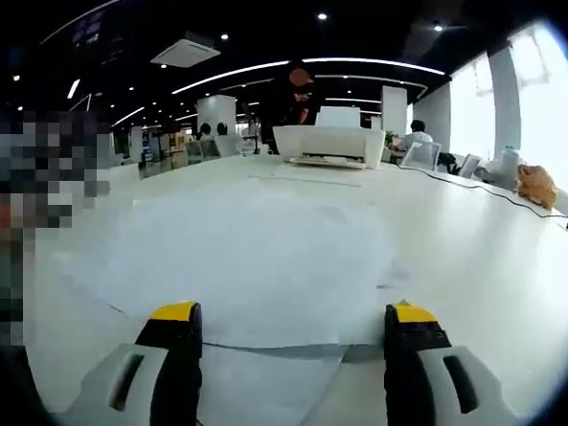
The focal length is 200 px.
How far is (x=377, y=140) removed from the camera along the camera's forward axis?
61.7 cm

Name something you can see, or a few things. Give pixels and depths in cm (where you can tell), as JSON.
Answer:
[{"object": "person", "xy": [294, 93]}, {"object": "white printer", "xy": [328, 144], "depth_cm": 72.7}, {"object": "table", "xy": [484, 260]}, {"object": "cable", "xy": [465, 185]}, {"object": "papers", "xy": [244, 260], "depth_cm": 17.0}]

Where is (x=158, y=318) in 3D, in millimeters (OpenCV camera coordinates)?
(-62, 51, 75)

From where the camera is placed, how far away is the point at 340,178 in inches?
19.60

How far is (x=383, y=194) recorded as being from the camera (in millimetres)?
365

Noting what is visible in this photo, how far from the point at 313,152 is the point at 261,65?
402.9 centimetres

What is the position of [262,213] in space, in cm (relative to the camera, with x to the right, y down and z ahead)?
(-2.9, 0.0, 27.7)

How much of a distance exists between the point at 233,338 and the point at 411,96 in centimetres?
687.4

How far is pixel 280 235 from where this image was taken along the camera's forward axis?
215 millimetres

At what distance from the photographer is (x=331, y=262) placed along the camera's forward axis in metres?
0.165

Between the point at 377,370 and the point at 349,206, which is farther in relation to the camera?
the point at 349,206

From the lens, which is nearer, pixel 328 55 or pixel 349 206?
pixel 349 206

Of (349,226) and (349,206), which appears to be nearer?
(349,226)

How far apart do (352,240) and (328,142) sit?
608 mm

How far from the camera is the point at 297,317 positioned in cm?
11.2

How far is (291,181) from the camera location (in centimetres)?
46.4

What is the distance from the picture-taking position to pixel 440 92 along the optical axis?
3.087 m

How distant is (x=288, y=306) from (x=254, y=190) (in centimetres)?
30.0
